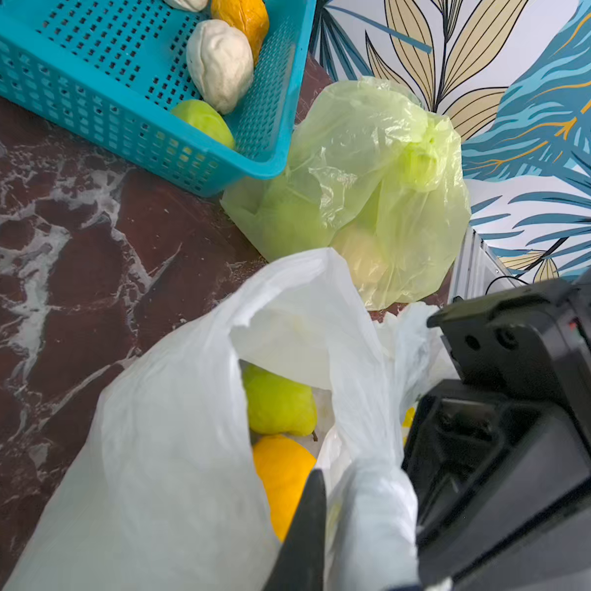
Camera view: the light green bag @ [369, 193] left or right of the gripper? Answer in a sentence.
The light green bag @ [369, 193] is positioned to the gripper's right.
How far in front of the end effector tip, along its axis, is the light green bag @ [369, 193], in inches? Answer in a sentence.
The along-axis distance from the fingertips to the light green bag @ [369, 193] works out to 10.9 in.
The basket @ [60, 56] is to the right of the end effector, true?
No
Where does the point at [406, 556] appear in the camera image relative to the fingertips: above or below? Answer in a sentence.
The point at [406, 556] appears below the fingertips in the camera image.
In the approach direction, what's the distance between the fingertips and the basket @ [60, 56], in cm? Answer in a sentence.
Along where the gripper points, the separation between its tips and the basket @ [60, 56] is 18.3 cm.
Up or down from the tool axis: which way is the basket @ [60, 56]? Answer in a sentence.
For pointing at the basket @ [60, 56], the required vertical shift in the gripper frame is up.
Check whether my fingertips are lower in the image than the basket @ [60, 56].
Yes.
